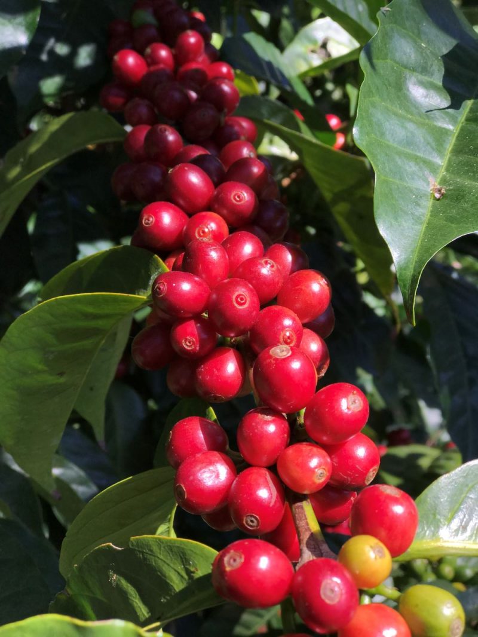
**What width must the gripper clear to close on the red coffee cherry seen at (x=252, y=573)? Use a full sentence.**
Measured across, the red coffee cherry seen at (x=252, y=573) comes to 0.013 m.

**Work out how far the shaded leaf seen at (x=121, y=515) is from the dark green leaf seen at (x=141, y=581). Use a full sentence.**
The shaded leaf seen at (x=121, y=515) and the dark green leaf seen at (x=141, y=581) sit about 0.036 m from each other.

